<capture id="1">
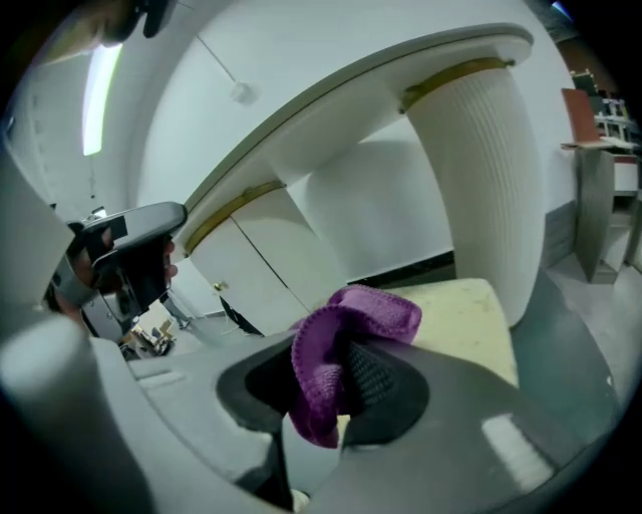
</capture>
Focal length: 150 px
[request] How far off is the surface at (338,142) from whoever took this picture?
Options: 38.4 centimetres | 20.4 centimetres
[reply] 38.4 centimetres
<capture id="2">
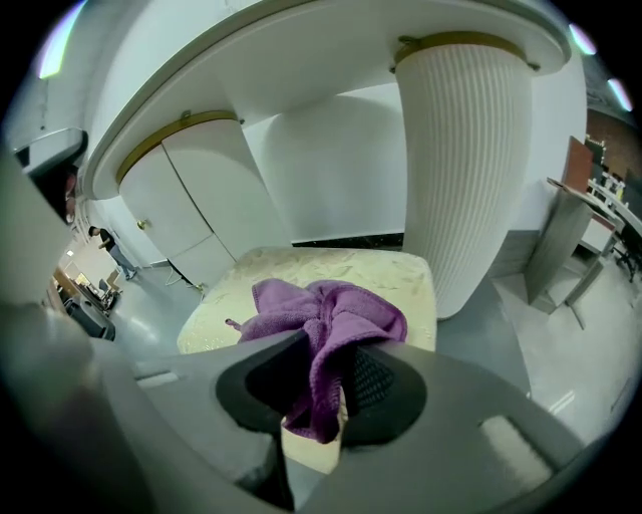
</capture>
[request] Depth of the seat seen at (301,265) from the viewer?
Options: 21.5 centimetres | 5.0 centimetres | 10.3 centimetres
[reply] 21.5 centimetres
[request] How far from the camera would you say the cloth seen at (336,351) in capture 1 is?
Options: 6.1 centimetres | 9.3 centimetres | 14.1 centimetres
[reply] 9.3 centimetres
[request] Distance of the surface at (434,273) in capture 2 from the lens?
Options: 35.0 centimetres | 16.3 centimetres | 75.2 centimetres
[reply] 35.0 centimetres
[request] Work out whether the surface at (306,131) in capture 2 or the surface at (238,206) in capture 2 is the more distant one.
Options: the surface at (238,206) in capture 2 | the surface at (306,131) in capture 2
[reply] the surface at (306,131) in capture 2
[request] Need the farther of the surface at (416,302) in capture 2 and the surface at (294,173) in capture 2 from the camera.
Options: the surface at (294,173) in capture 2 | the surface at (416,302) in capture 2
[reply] the surface at (294,173) in capture 2
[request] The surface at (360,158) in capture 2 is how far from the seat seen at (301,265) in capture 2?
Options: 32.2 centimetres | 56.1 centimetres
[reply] 56.1 centimetres
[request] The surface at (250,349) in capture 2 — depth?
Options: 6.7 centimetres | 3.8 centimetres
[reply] 6.7 centimetres
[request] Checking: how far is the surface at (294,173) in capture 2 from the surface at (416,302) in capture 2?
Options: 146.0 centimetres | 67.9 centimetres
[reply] 67.9 centimetres
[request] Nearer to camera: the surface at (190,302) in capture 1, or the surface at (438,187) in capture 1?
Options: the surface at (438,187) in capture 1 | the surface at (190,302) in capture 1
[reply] the surface at (438,187) in capture 1
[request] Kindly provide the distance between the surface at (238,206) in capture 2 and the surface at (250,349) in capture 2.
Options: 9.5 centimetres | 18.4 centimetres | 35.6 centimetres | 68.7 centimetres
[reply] 35.6 centimetres
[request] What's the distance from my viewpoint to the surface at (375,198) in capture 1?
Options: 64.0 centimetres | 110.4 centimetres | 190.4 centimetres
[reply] 64.0 centimetres
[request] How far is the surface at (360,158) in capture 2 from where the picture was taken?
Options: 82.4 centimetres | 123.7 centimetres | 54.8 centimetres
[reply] 54.8 centimetres
